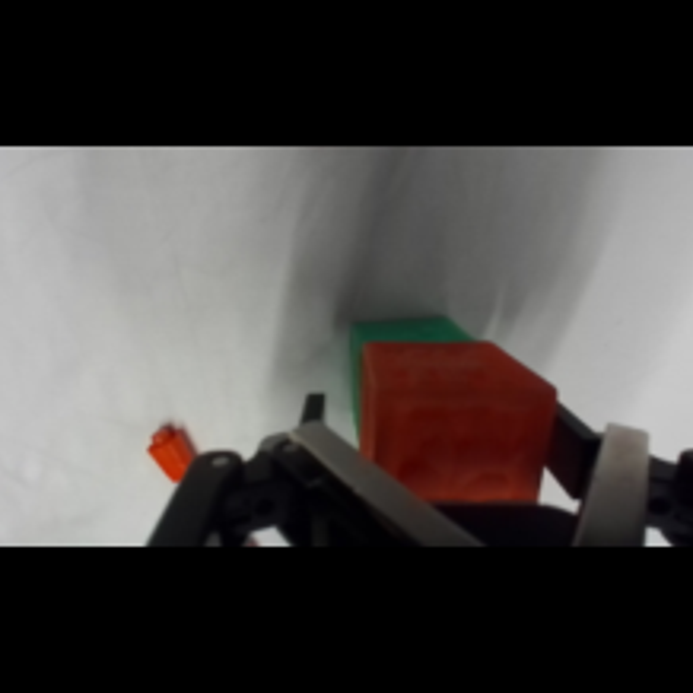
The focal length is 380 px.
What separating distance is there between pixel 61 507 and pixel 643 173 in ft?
1.22

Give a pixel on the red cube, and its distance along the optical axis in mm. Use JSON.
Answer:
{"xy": [456, 421], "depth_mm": 115}

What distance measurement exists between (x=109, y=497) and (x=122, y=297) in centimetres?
12.5

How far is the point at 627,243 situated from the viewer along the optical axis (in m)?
0.20

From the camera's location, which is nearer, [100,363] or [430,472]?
[430,472]

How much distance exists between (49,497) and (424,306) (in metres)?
0.25

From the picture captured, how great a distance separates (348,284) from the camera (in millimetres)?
202

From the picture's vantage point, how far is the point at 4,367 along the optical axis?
206mm

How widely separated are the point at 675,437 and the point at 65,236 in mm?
366

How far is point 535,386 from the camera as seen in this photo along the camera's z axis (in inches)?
4.59

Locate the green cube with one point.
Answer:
(398, 335)

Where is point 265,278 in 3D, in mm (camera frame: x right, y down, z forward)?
(-42, -35, 199)

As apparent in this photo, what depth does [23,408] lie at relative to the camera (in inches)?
8.39

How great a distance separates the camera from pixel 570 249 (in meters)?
0.20

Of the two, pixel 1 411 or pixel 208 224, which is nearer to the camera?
pixel 208 224

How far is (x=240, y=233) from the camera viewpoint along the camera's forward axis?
19.2cm

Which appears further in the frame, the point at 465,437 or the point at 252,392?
the point at 252,392

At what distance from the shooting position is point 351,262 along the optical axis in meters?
0.20

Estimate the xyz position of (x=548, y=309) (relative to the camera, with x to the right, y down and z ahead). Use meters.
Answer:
(0.112, -0.020, 0.212)
